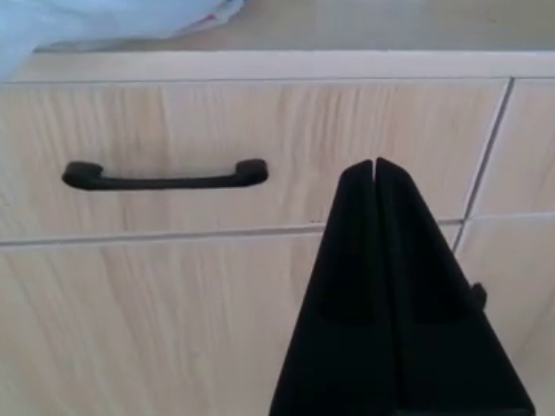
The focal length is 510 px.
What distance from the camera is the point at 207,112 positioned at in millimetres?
297

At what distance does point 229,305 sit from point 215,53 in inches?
8.97

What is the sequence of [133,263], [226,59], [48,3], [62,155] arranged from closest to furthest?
[48,3], [226,59], [62,155], [133,263]

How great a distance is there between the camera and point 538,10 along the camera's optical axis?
316 mm

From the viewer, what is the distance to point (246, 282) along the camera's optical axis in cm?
40.8

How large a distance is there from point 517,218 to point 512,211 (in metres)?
0.011

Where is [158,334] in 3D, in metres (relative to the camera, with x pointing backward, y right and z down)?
(-0.450, -0.099, 0.110)

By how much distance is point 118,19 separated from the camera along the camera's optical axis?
0.218 meters

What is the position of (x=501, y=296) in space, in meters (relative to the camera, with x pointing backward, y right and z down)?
(-0.450, 0.214, 0.084)

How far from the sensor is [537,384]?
58.9 centimetres

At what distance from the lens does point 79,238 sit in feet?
1.194

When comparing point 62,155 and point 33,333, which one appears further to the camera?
point 33,333

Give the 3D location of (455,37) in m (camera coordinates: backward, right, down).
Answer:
(-0.286, 0.108, -0.102)

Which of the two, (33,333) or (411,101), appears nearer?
(411,101)

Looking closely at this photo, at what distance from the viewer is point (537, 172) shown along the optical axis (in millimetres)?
344

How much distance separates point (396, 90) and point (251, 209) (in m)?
0.129

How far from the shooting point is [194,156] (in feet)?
1.042

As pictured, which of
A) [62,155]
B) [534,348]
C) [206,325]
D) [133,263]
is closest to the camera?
[62,155]

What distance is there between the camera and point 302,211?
1.168 feet

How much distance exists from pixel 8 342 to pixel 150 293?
0.132 metres

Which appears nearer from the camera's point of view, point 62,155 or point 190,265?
point 62,155

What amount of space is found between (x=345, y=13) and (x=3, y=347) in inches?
15.09

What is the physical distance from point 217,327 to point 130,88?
0.780 feet
